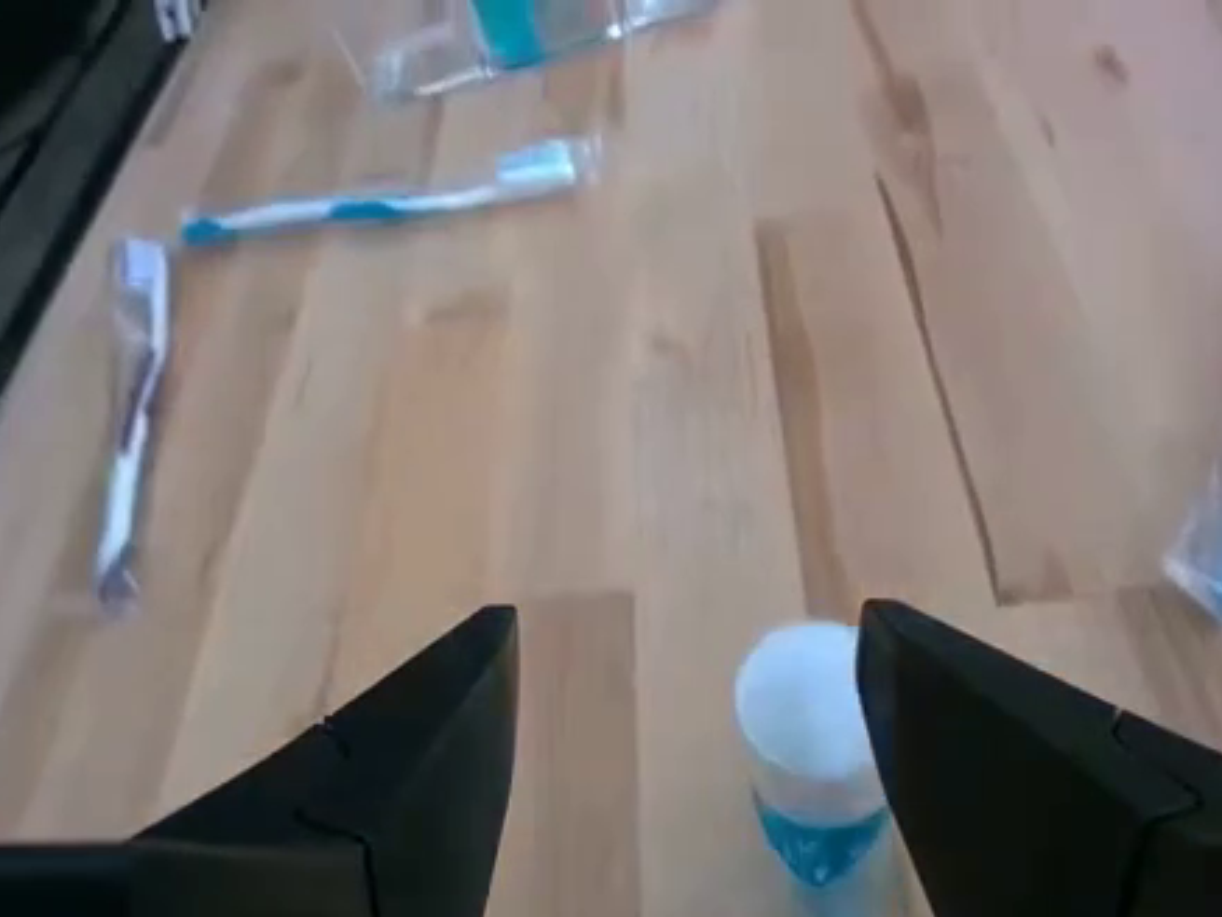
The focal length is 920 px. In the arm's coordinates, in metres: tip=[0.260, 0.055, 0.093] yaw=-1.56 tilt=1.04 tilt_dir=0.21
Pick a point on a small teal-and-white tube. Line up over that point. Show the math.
Small teal-and-white tube: at (815, 761)
Spot straight below the gripper: (759, 748)
Gap right in the picture ≈ 0.007 m
Gap up in the picture ≈ -0.002 m
Picture right, in the arm's axes = (cos(yaw), sin(yaw)) = (cos(-1.56), sin(-1.56)) = (0.011, -1.000)
Picture up, in the arm's axes = (-sin(yaw), cos(yaw)) = (1.000, 0.011)
Move = gap right × picture right + gap up × picture up = 0.007 × (0.011, -1.000) + (-0.002) × (1.000, 0.011) = (-0.002, -0.007) m
Goal = tip + move = (0.260, 0.055) + (-0.002, -0.007) = (0.258, 0.048) m
Distance to move = √((-0.002)² + (-0.007)²) = 0.007 m
Lined up to begin with (within 0.02 m)? 0.007 < 0.02, so yes
